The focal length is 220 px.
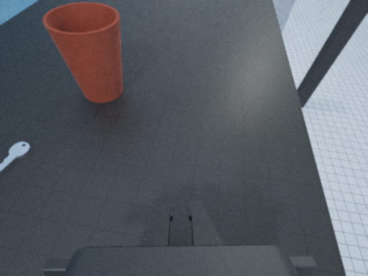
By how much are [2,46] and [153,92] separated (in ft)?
0.851

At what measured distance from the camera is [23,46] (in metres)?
0.341

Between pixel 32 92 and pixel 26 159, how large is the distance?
0.352 ft

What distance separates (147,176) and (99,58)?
0.131m

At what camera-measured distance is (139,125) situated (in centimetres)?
25.6

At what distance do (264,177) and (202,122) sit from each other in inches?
3.73

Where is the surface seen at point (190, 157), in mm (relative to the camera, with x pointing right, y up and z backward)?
(7, -21, -232)

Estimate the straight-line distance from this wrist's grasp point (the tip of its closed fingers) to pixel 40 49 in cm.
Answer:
34.8

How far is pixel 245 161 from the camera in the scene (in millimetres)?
233

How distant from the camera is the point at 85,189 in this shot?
0.202 meters

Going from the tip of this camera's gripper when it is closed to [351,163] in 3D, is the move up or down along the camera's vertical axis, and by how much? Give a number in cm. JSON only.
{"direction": "down", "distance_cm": 11.9}

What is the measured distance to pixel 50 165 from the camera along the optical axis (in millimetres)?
216

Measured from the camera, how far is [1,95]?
0.893ft

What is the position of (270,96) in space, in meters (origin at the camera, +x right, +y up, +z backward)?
(0.121, 0.059, -0.305)

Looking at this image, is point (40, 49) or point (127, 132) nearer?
point (127, 132)

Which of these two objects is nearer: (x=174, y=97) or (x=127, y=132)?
(x=127, y=132)

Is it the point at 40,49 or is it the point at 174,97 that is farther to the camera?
the point at 40,49

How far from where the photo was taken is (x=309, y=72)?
151.3 cm

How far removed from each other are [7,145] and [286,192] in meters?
0.291

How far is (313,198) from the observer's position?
21.1 cm

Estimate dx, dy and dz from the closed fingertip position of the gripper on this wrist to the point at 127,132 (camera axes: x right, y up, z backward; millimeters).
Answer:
(-63, 53, -96)

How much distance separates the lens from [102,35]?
0.678ft

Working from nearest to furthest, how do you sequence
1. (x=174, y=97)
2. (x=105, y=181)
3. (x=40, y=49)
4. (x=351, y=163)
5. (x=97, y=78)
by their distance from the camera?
(x=105, y=181), (x=97, y=78), (x=174, y=97), (x=40, y=49), (x=351, y=163)

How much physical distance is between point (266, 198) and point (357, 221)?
52.48 inches

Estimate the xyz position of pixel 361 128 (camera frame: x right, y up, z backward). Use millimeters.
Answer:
(1316, 72, -1600)

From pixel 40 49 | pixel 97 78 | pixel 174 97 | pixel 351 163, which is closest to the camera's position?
pixel 97 78
